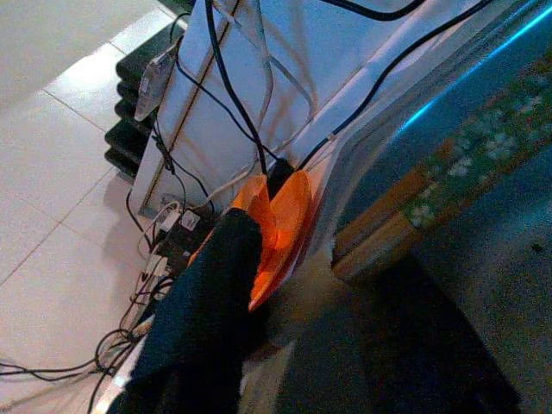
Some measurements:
- what depth is the spot at pixel (363,150) at
Measure in inches. Round it.
= 13
- The spot at pixel (268,141): more than 9 in from the lens or not?
= yep
- What's the depth of the spot at pixel (65,115) in this frame (inches)? Round it.
= 35
- How far off is the spot at pixel (388,268) from whoever took this picture (inches)? Round it.
= 3
- Which sits in front relative to the camera, the spot at pixel (299,382) or the spot at pixel (200,42)?
= spot at pixel (299,382)
- For this image, determine the depth of the spot at pixel (291,224). Measure in inches. Round it.
= 14
